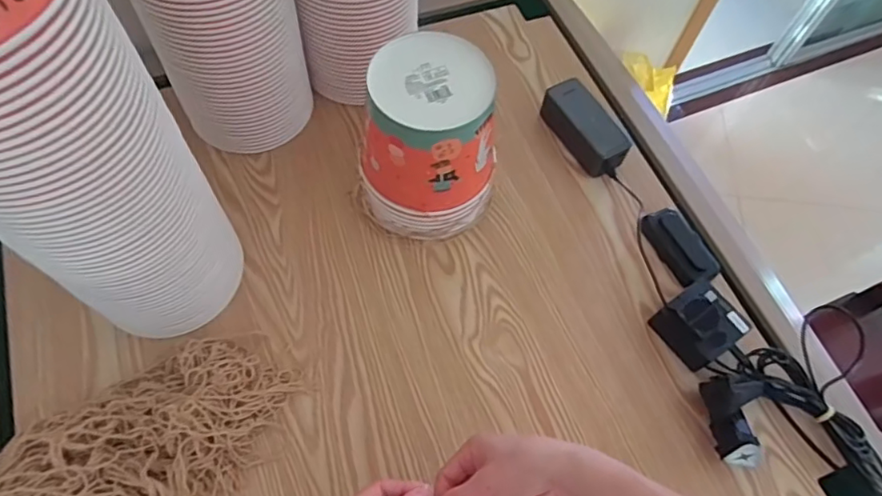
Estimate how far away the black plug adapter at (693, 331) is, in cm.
64.9
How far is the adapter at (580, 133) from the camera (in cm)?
77.2
